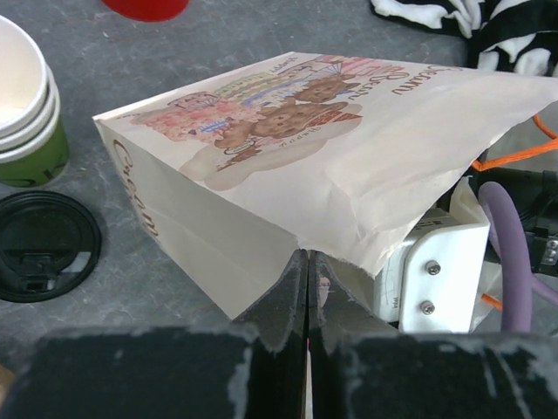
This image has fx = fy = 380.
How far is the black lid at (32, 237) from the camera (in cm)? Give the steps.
Actual size ≈ 9.3 cm
Edge pixels: (32, 191), (32, 301)
Size in the image = 301 - 191 = 110 px
Depth = focal length · actual size / size in the image = 380 · 9.3 / 110 = 32.1 cm
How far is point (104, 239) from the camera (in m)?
0.352
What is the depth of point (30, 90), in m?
0.258
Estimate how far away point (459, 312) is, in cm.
15.6
